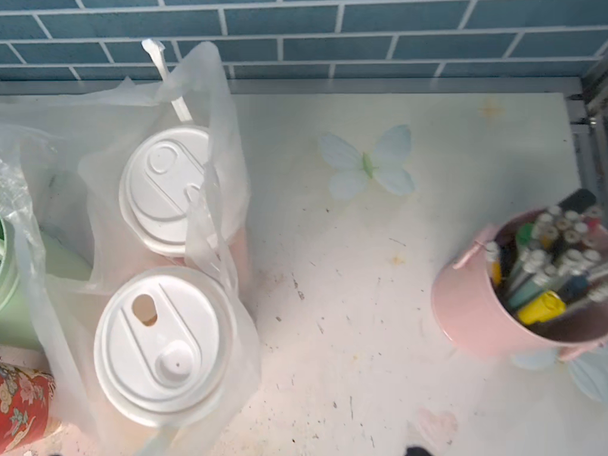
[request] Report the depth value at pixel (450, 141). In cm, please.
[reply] It's roughly 49 centimetres from the lens.
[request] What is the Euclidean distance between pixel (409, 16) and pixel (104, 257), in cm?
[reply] Straight line: 39 centimetres.
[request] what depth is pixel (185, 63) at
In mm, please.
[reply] Its depth is about 181 millimetres.
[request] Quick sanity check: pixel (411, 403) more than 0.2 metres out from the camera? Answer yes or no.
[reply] Yes.
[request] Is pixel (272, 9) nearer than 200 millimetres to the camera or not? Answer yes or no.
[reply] No.
